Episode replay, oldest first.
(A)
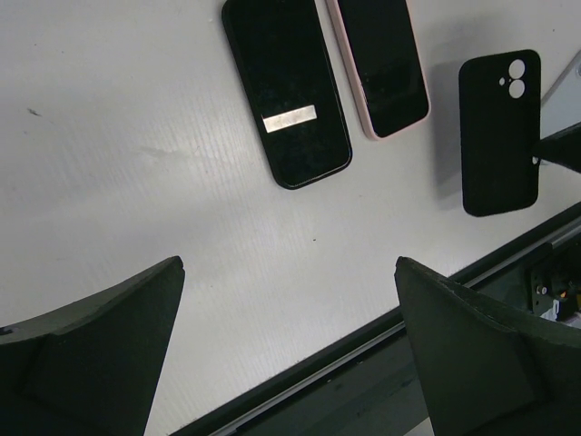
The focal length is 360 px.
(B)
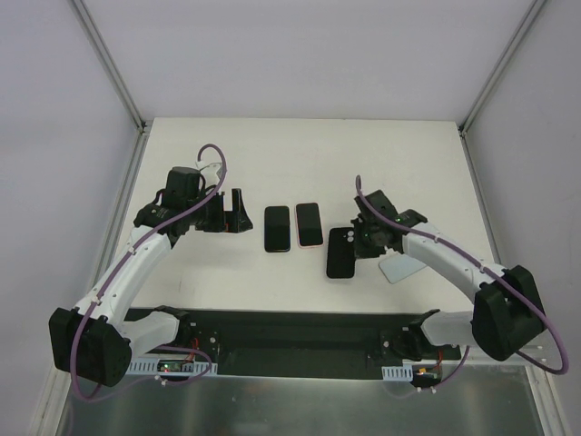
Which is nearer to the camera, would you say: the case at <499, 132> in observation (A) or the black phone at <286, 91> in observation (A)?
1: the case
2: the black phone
2
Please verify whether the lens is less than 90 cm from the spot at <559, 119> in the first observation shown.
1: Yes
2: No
1
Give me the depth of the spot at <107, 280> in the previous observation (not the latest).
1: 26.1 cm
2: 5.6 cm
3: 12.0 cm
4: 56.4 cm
1
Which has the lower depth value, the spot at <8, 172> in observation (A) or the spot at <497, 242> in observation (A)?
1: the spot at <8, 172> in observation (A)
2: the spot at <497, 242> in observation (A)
1
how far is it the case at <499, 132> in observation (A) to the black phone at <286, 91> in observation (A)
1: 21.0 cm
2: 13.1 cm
1
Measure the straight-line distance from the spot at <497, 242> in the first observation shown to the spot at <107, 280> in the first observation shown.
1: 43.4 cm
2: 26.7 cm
1
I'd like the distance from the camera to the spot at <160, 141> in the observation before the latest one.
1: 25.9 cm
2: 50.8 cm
1
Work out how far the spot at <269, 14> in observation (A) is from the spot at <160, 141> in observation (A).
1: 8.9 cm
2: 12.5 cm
2
